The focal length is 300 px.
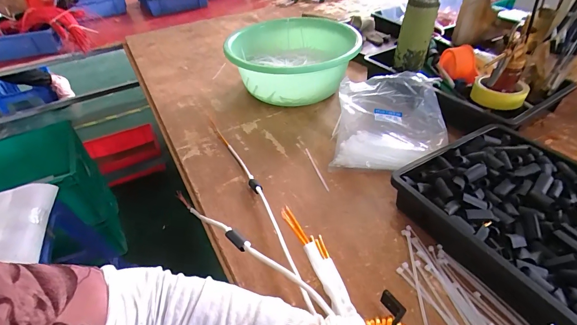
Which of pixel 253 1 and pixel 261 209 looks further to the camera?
pixel 253 1

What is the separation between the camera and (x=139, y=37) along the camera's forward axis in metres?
1.112

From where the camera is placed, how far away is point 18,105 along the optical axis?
2.137 meters

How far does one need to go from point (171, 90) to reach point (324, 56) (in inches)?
16.01

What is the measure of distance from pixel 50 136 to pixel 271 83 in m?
1.052

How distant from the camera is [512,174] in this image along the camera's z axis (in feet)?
1.451

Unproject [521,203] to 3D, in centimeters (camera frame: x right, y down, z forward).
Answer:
(31.6, 5.6, 41.3)

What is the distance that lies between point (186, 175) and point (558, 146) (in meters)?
0.687

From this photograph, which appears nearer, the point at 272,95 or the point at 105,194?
the point at 272,95

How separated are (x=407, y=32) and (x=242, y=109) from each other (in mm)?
409

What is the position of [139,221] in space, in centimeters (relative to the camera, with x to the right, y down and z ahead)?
(-74.6, 29.4, 153.1)

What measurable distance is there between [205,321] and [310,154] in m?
0.369

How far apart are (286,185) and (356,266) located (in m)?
0.180

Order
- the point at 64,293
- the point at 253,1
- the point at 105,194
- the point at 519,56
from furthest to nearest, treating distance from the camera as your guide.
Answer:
the point at 253,1 → the point at 105,194 → the point at 519,56 → the point at 64,293

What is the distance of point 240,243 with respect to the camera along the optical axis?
0.379 metres

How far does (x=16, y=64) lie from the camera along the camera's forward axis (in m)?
0.997

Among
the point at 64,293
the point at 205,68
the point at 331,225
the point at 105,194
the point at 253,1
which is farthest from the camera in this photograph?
the point at 253,1

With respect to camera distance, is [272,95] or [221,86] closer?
[272,95]

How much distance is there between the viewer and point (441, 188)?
41.7 cm

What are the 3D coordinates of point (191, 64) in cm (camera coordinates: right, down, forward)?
(-29.0, -29.3, 91.0)

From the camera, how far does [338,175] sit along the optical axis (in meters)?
0.531

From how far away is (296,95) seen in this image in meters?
0.665

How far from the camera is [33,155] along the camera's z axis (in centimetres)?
119.7
